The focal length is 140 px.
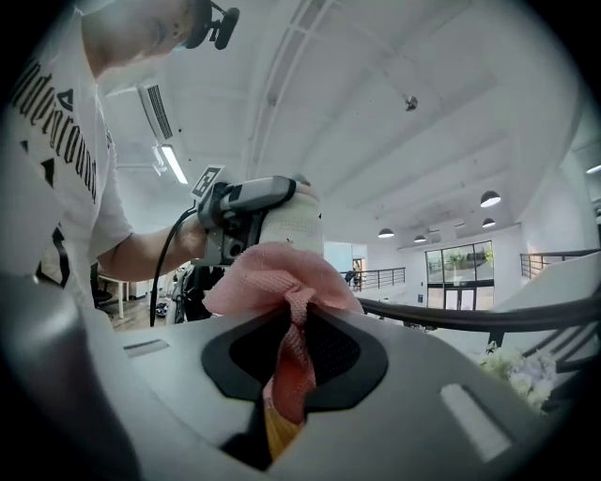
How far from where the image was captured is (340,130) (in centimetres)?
228.6

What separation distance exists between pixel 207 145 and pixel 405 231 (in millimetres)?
8838

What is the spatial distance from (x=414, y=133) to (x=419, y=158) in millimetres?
865

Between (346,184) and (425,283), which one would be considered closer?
(346,184)

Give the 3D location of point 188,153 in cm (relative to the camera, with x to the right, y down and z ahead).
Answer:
(-246.2, -178.8, 235.1)

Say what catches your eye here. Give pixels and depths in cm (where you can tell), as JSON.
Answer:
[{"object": "drink container", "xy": [289, 220], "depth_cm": 13.4}, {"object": "pink cloth", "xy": [282, 283]}]

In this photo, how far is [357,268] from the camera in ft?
19.779

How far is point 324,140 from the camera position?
8.423 ft

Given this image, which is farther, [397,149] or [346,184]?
[346,184]

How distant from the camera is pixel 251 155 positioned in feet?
8.690

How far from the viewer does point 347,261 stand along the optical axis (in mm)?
6066

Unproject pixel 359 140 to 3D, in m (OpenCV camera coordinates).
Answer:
(1.195, -1.961, 2.486)

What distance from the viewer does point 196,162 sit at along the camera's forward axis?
2.689 meters

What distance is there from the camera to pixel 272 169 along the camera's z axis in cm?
341.5

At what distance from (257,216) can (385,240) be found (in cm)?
740.6

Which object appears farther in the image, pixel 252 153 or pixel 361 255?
pixel 361 255

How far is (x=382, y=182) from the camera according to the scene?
149.05 inches

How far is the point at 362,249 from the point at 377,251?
78.3 centimetres
